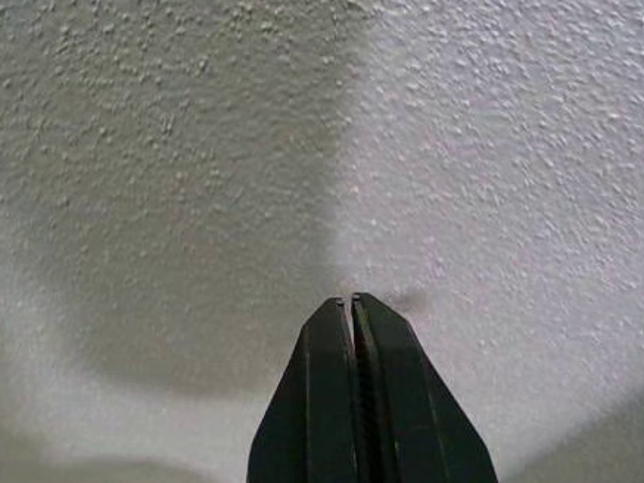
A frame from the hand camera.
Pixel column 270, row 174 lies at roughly 17.4 cm from the camera.
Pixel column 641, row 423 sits 32.1 cm from the camera.
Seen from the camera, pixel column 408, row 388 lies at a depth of 7.9 cm.
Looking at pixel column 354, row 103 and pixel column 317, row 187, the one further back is pixel column 317, row 187.
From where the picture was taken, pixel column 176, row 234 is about 19.5 cm away.
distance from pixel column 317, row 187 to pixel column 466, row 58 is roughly 5.7 cm
